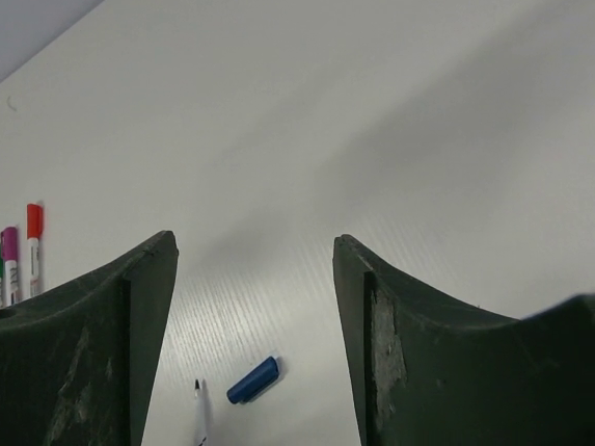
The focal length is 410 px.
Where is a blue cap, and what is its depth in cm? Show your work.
Pixel: (253, 379)
Endpoints: (230, 402), (278, 364)
Span in pixels = sqrt((278 - 230)^2 + (402 - 364)^2) = 61 px
Real span: about 4.3 cm
Distance = focal length * real span / span in pixels = 410 * 4.3 / 61 = 28.9 cm
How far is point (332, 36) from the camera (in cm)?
35.9
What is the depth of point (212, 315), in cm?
31.7
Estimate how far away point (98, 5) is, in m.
0.532
